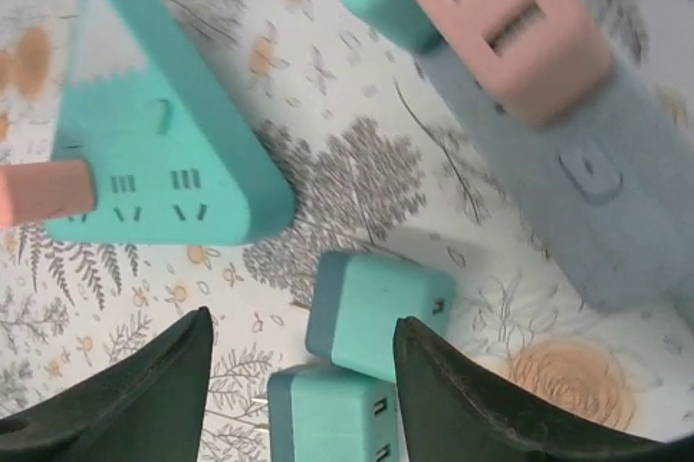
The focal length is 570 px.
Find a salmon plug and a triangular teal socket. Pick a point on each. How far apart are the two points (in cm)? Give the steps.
Salmon plug: pixel (22, 194), depth ≈ 24.6 cm
Triangular teal socket: pixel (155, 128), depth ≈ 23.8 cm
Gap in the image plane ≈ 6.7 cm
Depth gap = 24.6 - 23.8 = 0.8 cm
Total distance = √(gap in the image plane² + depth gap²) = √(6.7² + 0.8²) = 6.7 cm
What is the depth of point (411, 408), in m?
0.121
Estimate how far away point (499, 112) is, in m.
0.169
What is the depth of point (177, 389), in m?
0.110
